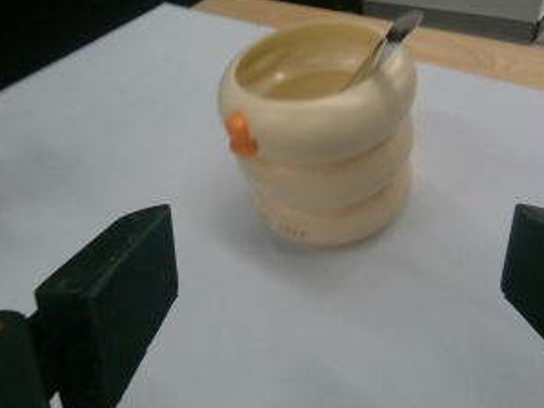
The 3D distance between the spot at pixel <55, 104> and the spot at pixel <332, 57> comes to 339mm.
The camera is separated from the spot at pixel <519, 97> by 289mm.
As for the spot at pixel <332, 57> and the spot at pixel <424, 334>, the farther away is the spot at pixel <332, 57>.
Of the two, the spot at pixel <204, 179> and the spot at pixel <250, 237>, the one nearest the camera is the spot at pixel <250, 237>.
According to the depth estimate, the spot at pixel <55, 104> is 441mm from the camera.
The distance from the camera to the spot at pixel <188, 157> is 329mm.
